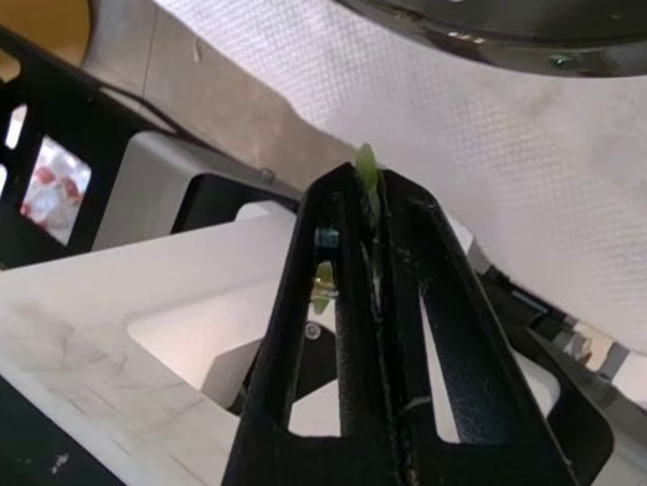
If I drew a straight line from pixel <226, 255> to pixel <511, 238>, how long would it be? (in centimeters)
13.5 cm
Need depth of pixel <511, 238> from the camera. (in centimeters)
38.3 cm
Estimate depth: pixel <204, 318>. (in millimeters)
304 mm
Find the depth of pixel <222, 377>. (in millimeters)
297 mm
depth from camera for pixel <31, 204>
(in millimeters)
554 mm
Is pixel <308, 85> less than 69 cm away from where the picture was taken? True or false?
true
